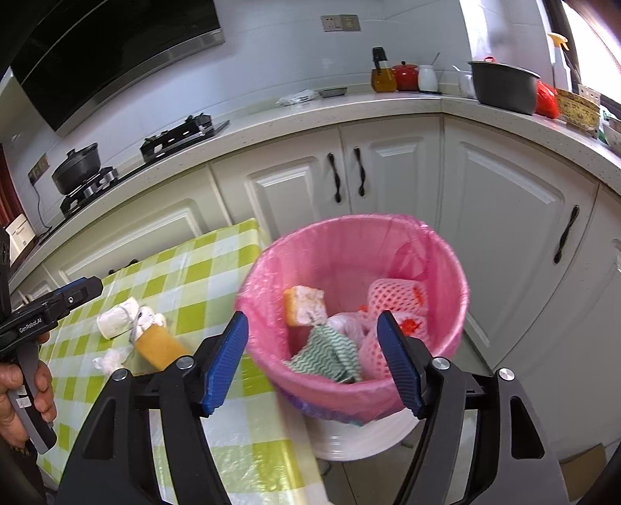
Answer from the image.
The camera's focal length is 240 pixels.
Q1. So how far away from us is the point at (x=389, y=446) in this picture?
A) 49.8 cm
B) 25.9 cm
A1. B

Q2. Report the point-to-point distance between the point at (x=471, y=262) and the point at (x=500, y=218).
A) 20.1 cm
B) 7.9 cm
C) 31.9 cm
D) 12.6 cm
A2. A

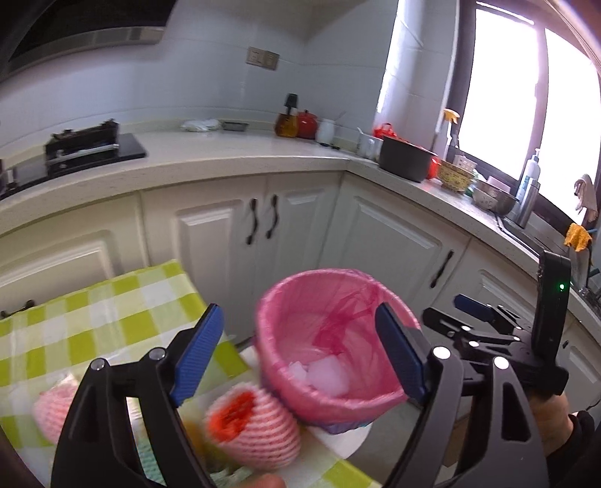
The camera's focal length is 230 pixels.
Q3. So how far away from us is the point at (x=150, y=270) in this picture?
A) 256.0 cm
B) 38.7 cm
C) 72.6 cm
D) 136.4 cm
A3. B

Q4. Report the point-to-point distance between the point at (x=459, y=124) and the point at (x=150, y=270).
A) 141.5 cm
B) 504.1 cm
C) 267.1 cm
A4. A

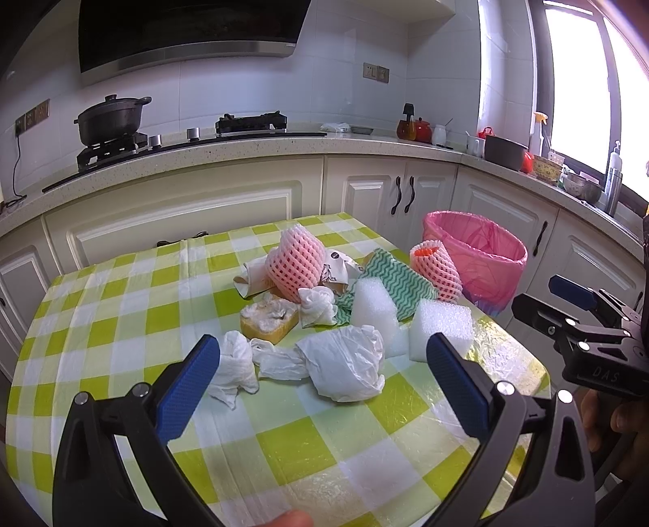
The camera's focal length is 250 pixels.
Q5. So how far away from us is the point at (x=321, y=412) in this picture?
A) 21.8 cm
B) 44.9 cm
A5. A

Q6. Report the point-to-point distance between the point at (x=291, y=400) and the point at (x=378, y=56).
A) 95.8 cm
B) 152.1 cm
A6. B

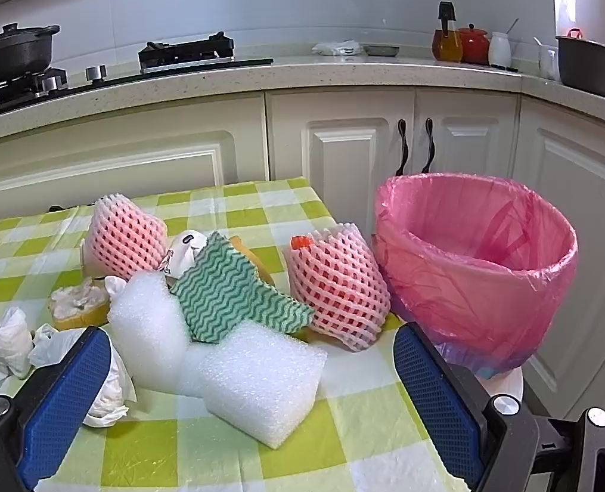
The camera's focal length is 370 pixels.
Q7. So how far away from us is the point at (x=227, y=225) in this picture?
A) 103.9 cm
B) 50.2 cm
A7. B

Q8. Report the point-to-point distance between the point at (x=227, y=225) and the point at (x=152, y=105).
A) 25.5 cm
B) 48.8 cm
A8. A

